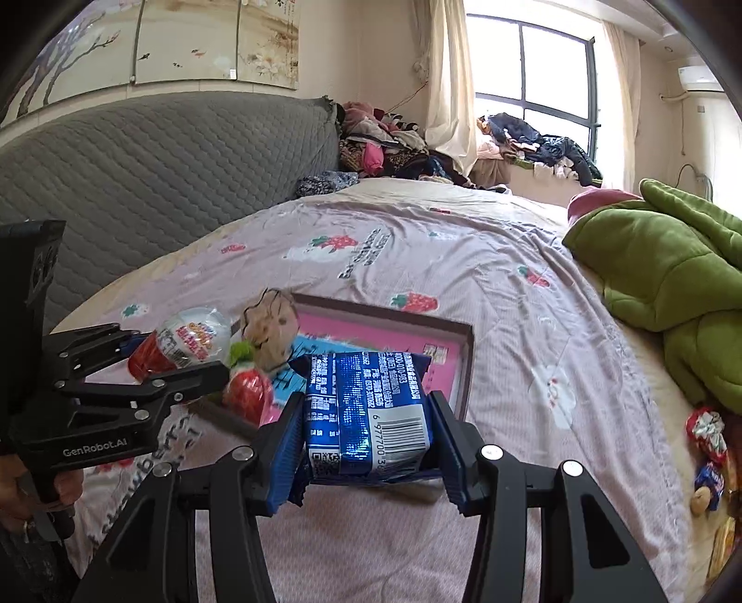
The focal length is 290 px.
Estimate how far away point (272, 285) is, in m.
0.498
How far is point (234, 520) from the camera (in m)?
0.047
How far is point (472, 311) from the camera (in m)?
0.426
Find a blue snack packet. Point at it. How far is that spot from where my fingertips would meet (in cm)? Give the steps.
Where the fingertips would meet: at (370, 403), depth ≈ 12.9 cm
Blue snack packet: at (367, 421), depth ≈ 9.9 cm
Ahead = object depth - fingertip depth = 9.9 - 12.9 = -3.0 cm
Right of the fingertips ≈ -0.2 cm
Down from the fingertips ≈ -0.1 cm
Total distance = √(ahead² + right² + down²) = √((-3.0)² + (-0.2)² + (-0.1)²) = 3.0 cm
